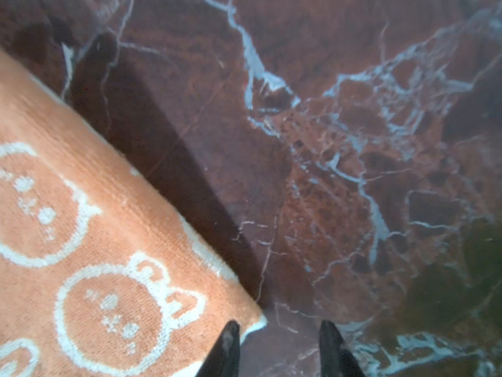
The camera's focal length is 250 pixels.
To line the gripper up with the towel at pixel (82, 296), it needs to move 85 millimetres to the left.
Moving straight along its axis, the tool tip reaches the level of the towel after 20 millimetres.
